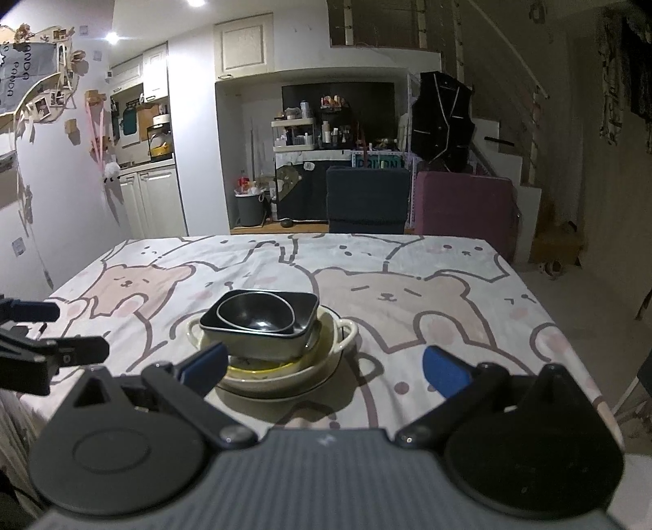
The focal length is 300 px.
what's the real distance the cream bowl located at x=342, y=334 to the black dish located at x=261, y=347
In inches, please.
4.6 inches.
Camera-wise, the cream bowl located at x=342, y=334 or the black dish located at x=261, y=347, which is closer?
The black dish.
does the camera sit more than 38 inches from point x=131, y=56
Yes.
Estimate the camera's range to point x=317, y=135. In inches, please.
86.8 inches.
Determine whether point x=356, y=293 or point x=452, y=85 is closer to the camera.
Point x=356, y=293.
distance from camera to point x=170, y=51 in inches?
67.7 inches.
Measure how far point x=317, y=135 and point x=131, y=56 are from each other. In inches, please.
78.5 inches.
How far into the scene is point x=72, y=330, counting from the camera in inches?
18.5 inches.
